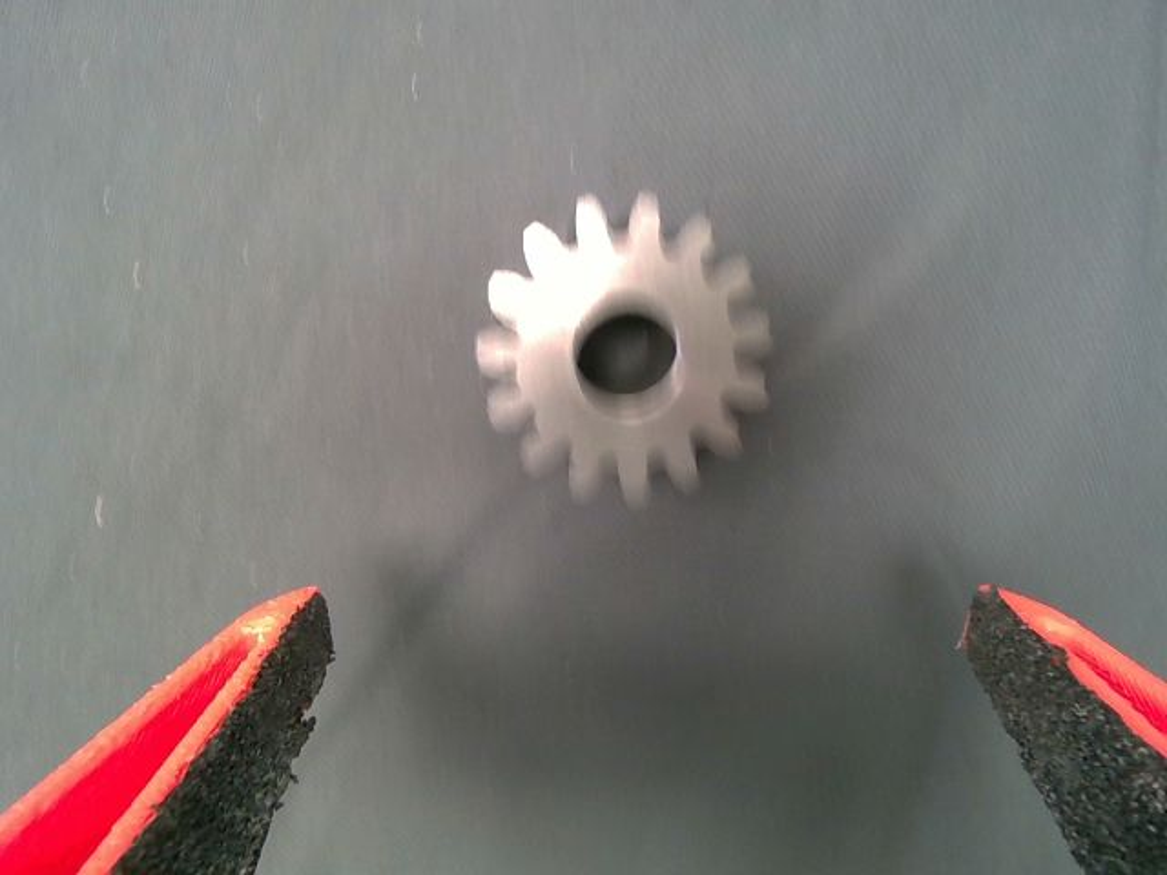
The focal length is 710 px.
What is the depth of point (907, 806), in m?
0.149
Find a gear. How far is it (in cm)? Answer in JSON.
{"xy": [597, 281], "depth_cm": 9.8}
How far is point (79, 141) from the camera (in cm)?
11.1
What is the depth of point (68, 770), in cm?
6.4
